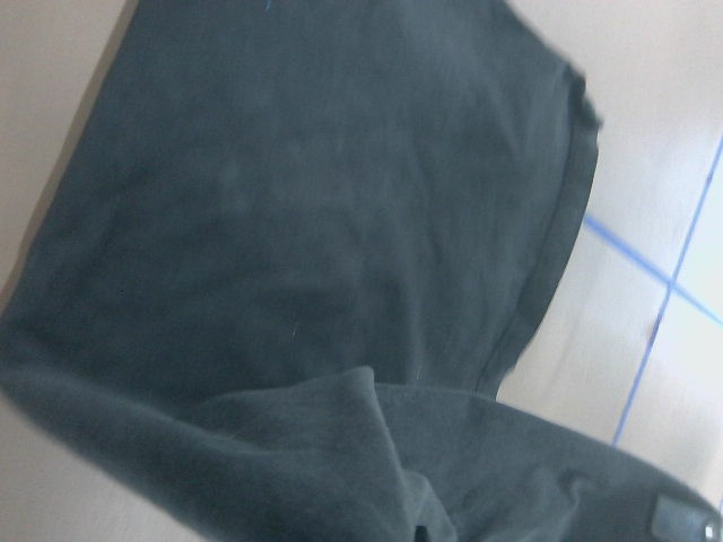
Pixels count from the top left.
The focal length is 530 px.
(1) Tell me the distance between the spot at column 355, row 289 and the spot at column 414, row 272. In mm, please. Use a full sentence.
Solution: distance from the spot at column 355, row 289 to the spot at column 414, row 272 is roughly 62 millimetres
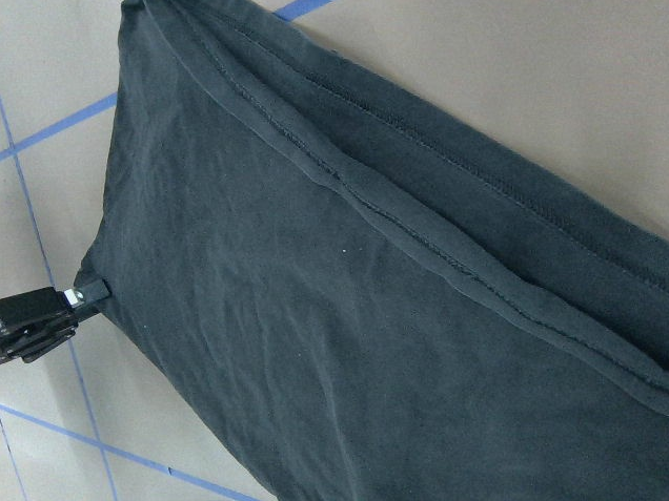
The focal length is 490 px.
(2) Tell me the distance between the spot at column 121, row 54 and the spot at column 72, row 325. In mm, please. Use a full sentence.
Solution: distance from the spot at column 121, row 54 to the spot at column 72, row 325 is roughly 287 millimetres
